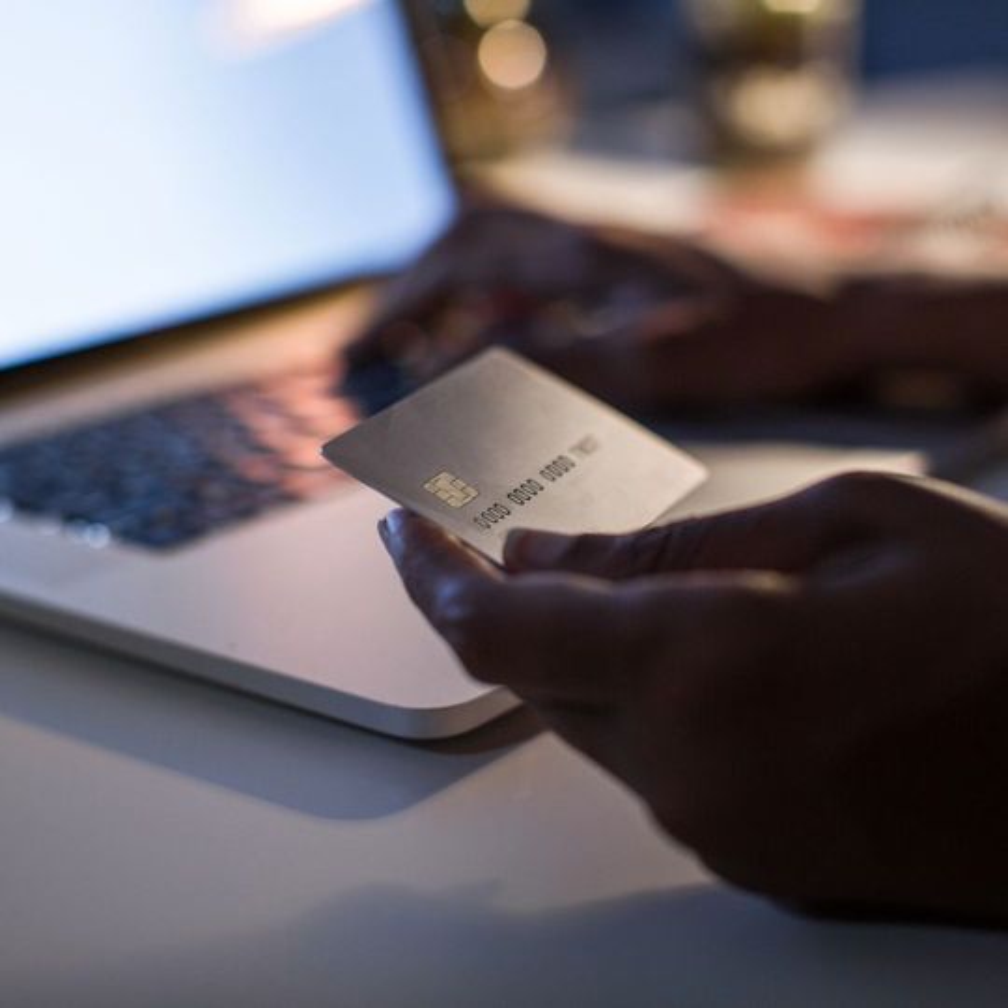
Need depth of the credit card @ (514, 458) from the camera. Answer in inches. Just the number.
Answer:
20.4
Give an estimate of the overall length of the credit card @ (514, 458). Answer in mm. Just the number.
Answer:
82
